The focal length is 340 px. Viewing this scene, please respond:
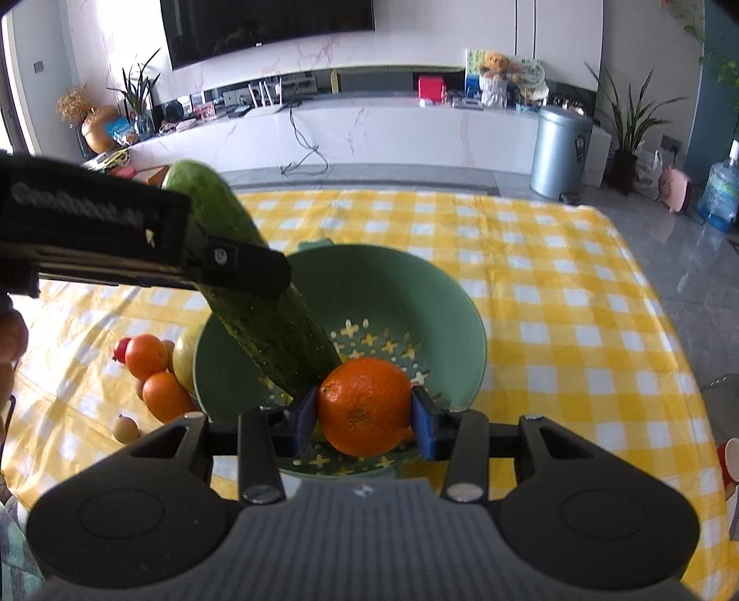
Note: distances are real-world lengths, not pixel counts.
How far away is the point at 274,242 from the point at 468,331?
0.309 m

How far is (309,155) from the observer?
5.410 ft

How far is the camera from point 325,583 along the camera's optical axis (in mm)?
36

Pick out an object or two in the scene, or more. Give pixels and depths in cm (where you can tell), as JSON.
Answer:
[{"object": "pale yellow-green fruit", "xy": [184, 361], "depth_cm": 24.6}, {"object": "metal bin", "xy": [559, 148], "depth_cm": 116.8}, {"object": "yellow-and-white checked cloth", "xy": [554, 287], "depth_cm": 35.4}, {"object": "small brown fruit", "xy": [125, 428], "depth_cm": 24.0}, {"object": "small red fruit", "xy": [120, 347]}, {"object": "bowl", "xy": [443, 304], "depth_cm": 26.4}]

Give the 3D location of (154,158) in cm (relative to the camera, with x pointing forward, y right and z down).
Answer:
(174.5, -133.7, -97.0)

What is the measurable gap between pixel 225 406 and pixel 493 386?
0.211 metres

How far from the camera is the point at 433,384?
27.2 centimetres

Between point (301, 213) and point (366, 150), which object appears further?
point (366, 150)

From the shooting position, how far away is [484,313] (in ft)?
1.098

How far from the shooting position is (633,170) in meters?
1.317

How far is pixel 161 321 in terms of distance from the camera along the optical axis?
359 mm

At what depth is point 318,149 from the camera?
162.1cm

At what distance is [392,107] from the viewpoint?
1419mm

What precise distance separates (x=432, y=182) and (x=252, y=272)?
4.901 ft

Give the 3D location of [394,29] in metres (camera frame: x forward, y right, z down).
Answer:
(1.303, 0.151, -1.411)

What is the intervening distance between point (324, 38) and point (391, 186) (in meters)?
0.935

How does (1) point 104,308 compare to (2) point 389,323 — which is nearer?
(2) point 389,323

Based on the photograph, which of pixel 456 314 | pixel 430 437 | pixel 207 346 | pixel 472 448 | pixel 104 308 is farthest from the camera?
pixel 104 308
